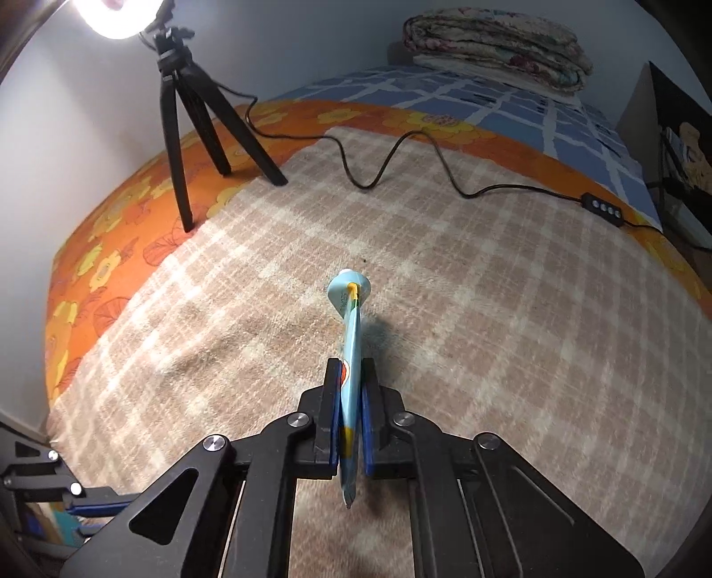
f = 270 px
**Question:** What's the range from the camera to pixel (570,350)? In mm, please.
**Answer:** 126mm

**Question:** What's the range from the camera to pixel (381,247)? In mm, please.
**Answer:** 185mm

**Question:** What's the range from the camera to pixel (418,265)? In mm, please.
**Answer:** 172mm

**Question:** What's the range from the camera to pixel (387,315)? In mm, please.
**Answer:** 155mm

